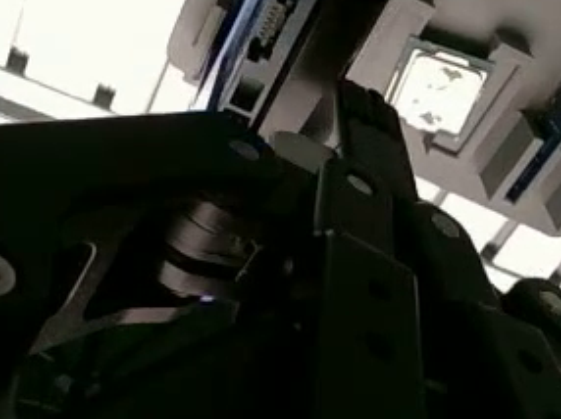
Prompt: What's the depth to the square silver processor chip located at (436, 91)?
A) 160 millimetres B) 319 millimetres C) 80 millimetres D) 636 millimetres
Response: B

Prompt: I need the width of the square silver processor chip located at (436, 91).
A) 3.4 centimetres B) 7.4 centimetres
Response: A

